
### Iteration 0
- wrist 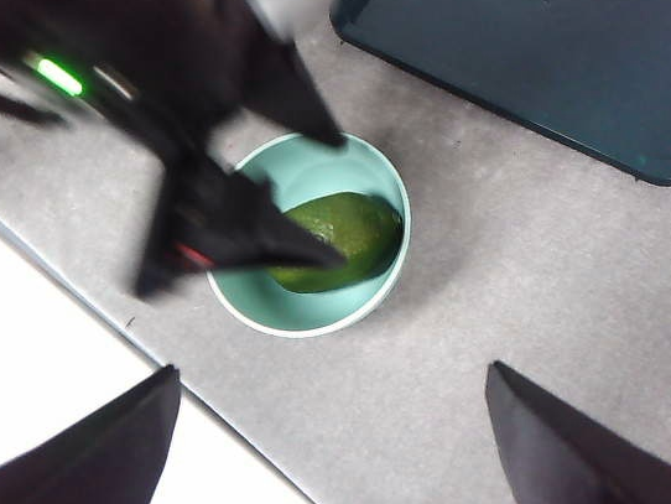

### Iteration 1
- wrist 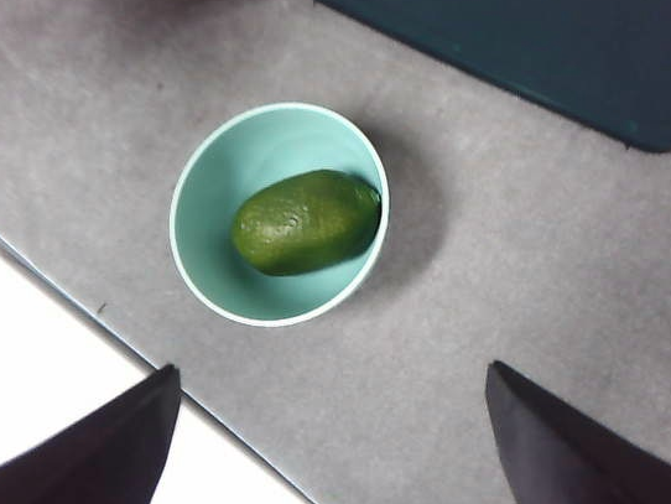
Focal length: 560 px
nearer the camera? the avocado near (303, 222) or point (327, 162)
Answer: The nearer one is the avocado near (303, 222).
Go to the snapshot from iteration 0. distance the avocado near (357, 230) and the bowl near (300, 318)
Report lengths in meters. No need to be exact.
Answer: approx 0.06 metres
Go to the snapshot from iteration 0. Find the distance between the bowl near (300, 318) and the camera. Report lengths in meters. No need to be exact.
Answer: I'd say 0.32 metres.
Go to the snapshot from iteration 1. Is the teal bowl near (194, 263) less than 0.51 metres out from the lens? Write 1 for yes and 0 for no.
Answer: 1
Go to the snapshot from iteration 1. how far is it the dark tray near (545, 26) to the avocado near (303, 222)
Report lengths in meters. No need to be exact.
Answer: Looks like 0.18 metres.
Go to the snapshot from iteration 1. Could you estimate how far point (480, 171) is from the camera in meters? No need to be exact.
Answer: Around 0.32 metres.
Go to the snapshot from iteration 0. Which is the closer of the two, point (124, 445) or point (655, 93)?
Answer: Point (124, 445) is closer.
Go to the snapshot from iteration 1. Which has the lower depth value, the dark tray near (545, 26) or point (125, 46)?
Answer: The dark tray near (545, 26) sits closer.
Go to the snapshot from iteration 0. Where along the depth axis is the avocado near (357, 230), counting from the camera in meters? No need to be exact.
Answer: Its depth is about 0.30 metres.
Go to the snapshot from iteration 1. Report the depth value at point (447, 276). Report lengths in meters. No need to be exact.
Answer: Depth: 0.31 metres.
